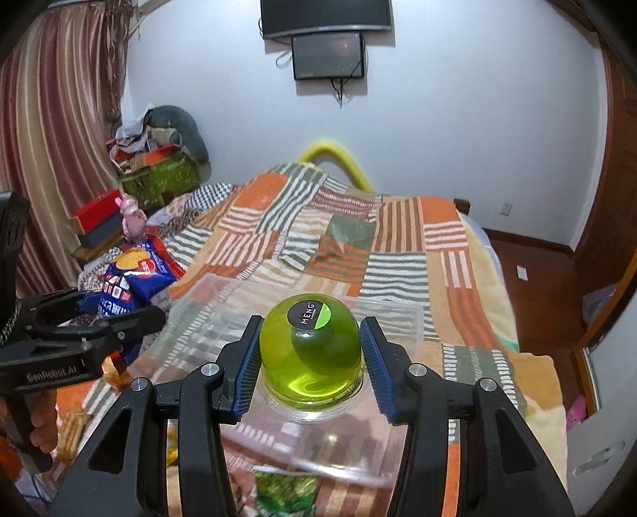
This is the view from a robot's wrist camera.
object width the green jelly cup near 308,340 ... 42 millimetres.
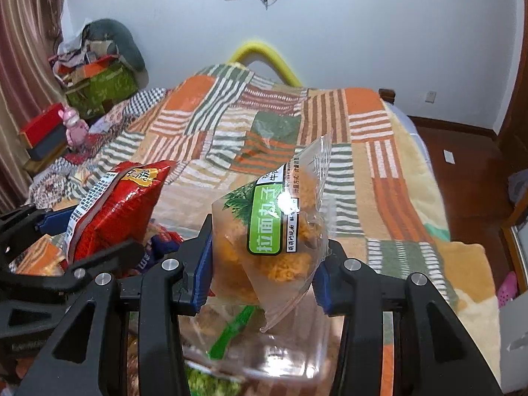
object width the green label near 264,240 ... 12 millimetres.
